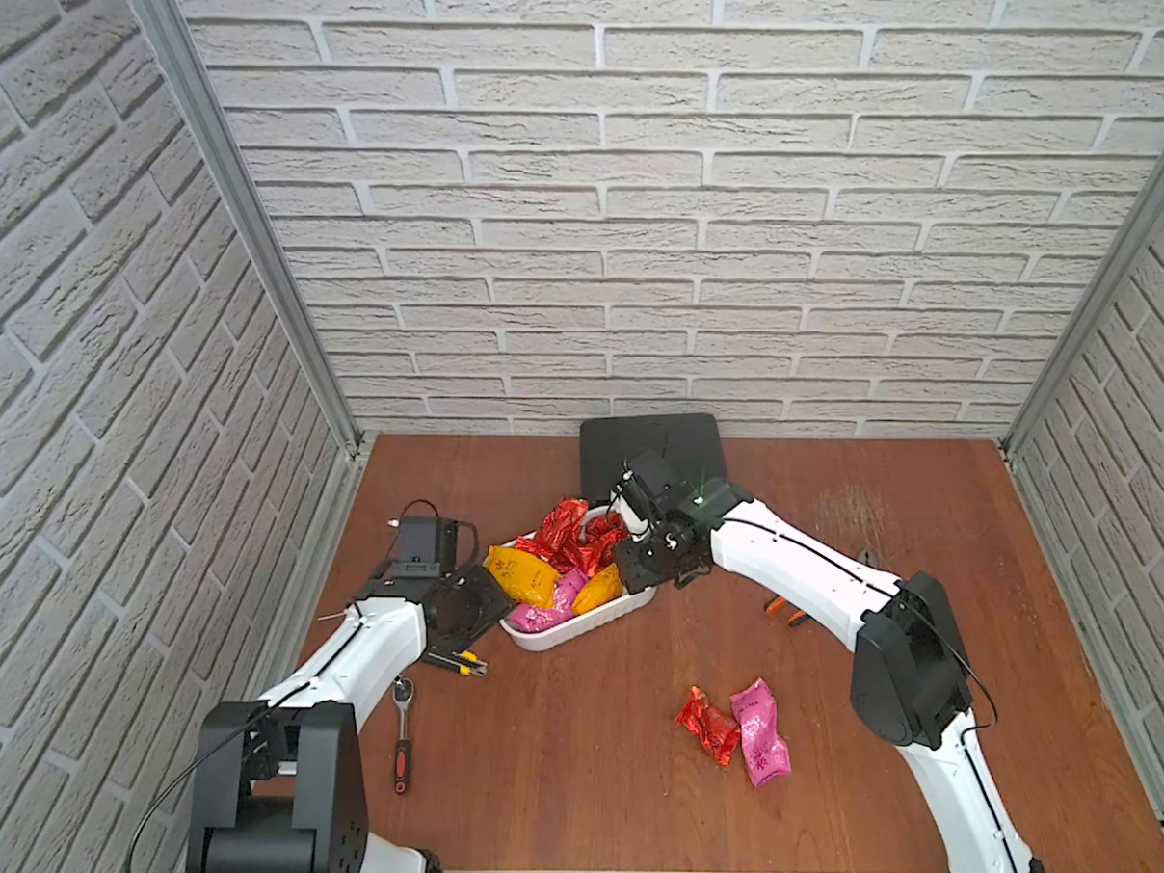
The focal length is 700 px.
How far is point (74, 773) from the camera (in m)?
0.671
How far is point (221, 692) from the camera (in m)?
0.909
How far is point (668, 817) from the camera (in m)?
0.837
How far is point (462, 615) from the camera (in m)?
0.779
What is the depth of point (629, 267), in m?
1.018
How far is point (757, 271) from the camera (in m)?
1.024
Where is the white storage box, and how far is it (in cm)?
(533, 639), 94.1 cm
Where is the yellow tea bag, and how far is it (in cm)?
(604, 587), 97.2 cm
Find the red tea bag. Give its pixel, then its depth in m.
(713, 727), 0.871 m
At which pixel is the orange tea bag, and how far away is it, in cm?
(533, 583), 95.3 cm
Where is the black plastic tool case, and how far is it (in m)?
(692, 444), 1.206 m
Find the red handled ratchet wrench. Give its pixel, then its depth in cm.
(403, 690), 91.9 cm
